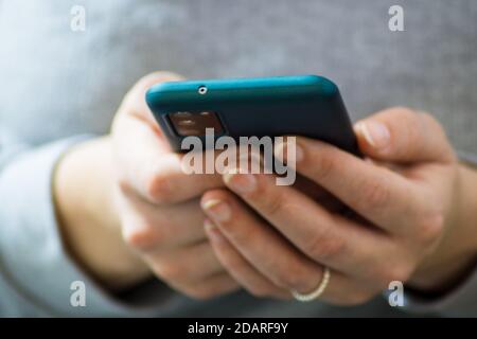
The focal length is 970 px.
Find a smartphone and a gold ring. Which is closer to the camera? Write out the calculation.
Smartphone: at (253, 109), depth ≈ 34.6 cm
Gold ring: at (314, 291), depth ≈ 41.9 cm
Comparison: 34.6 < 41.9
Closer to the camera: smartphone
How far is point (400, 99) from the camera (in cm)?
45.6
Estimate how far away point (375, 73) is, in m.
0.45
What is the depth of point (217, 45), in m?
0.47
